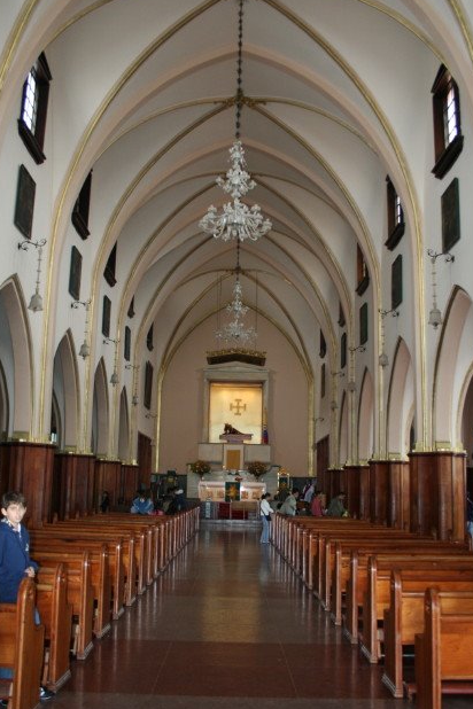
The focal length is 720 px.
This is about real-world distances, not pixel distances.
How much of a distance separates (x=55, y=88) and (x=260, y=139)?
7.62 meters

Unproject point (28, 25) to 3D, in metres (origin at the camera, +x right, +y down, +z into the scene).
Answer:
(-3.27, -5.15, 11.26)

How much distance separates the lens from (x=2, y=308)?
15521 mm

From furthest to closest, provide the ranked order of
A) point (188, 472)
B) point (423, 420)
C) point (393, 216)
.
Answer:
point (188, 472), point (393, 216), point (423, 420)

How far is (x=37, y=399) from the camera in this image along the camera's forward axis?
1442 cm

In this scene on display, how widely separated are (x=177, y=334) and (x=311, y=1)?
889 inches

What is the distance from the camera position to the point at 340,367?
26.9 metres

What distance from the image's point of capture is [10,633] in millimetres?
5370

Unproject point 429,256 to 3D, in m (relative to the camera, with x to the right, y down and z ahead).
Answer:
(3.89, -1.97, 14.46)

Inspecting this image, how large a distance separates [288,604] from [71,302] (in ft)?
31.4

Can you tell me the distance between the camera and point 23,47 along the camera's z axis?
11.4m

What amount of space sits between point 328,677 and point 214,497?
2400 centimetres

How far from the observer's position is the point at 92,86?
1534 centimetres

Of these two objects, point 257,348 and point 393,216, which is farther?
point 257,348

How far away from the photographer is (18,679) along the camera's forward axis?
17.0 feet

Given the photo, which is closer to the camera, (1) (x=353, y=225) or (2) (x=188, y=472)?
(1) (x=353, y=225)

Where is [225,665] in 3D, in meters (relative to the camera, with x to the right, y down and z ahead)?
(-0.11, 3.11, 7.09)

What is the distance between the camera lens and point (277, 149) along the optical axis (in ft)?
69.1

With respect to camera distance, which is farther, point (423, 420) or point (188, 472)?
point (188, 472)

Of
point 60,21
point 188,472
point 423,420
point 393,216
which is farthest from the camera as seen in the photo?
point 188,472

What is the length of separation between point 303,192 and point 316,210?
763 mm

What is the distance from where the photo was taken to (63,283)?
16.5m

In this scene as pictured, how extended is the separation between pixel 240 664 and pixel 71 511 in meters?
11.7
